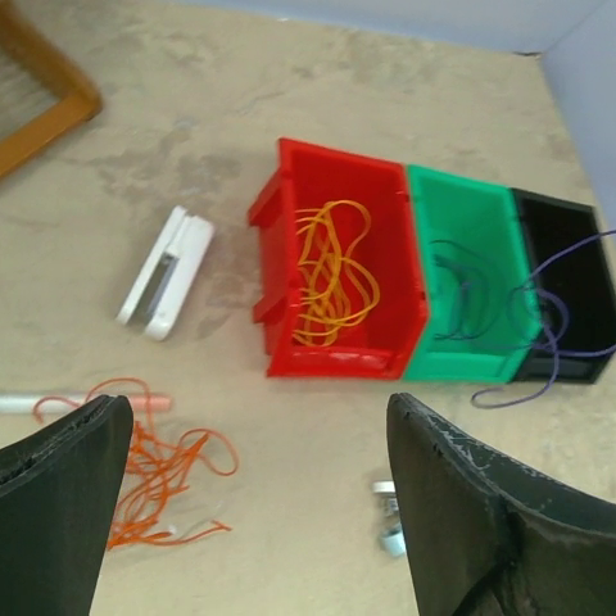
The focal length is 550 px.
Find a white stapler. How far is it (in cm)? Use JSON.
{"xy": [170, 270], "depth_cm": 41.4}
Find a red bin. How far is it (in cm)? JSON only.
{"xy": [320, 173], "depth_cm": 45.7}
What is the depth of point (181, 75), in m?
0.509
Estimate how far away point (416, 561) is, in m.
0.117
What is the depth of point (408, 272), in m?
0.448
